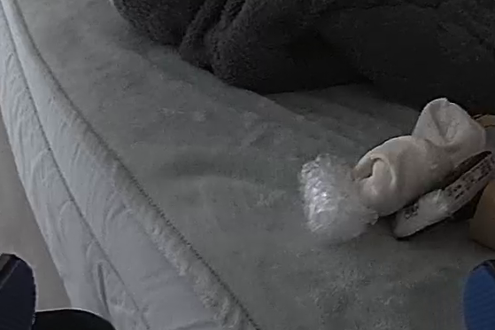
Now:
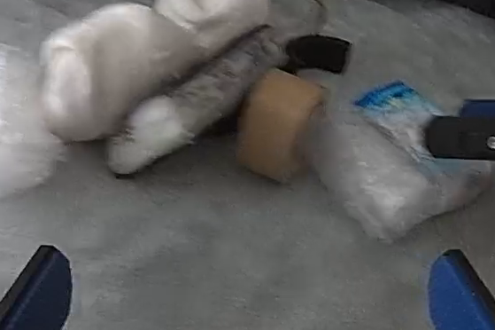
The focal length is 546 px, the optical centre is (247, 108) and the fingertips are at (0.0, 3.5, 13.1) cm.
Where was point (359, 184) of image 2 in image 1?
out of view
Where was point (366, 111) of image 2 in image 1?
out of view
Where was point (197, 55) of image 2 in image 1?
[451, 167]
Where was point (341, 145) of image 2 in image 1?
out of view
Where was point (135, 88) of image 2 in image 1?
[421, 184]
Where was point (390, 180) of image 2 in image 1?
out of view
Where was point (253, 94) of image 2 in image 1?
[483, 193]
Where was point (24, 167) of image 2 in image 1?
[351, 226]
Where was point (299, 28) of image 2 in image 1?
out of view
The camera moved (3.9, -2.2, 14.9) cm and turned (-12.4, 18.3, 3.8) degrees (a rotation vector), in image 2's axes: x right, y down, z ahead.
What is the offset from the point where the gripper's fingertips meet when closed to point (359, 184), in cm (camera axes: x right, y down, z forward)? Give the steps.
Same point in image 1: out of view, so can't triangulate
Depth by eye ≈ 20.8 cm
Right of the camera = (x - centre x) · depth / focal length = (359 - 247) · 20.8 / 546 = 4.3 cm
Down from the camera = (y - centre y) · depth / focal length = (184 - 108) · 20.8 / 546 = 2.9 cm
From the fingertips = (right, down, depth) - fingertips = (4.3, 2.9, 20.8) - (0.0, 3.5, 13.1) = (4.3, -0.6, 7.7) cm
Between the fingers? no
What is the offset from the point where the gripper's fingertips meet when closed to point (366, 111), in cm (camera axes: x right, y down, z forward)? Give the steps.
Same point in image 1: out of view, so can't triangulate
Depth by eye ≈ 25.5 cm
Right of the camera = (x - centre x) · depth / focal length = (366 - 247) · 25.5 / 546 = 5.6 cm
Down from the camera = (y - centre y) · depth / focal length = (111 - 108) · 25.5 / 546 = 0.1 cm
From the fingertips = (right, down, depth) - fingertips = (5.6, 0.1, 25.5) - (0.0, 3.5, 13.1) = (5.6, -3.4, 12.4) cm
Between the fingers? no
